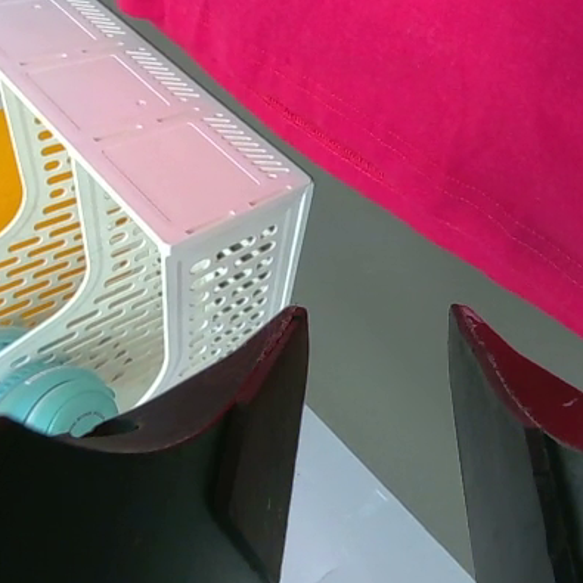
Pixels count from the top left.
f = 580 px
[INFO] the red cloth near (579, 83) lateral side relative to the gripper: right
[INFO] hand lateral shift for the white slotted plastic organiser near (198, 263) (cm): left by 8.6
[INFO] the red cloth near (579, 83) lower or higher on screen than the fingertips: higher
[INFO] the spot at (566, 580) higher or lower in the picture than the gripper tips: lower
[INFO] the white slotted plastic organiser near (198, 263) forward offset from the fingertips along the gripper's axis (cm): 9.1
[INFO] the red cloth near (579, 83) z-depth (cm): 18.6
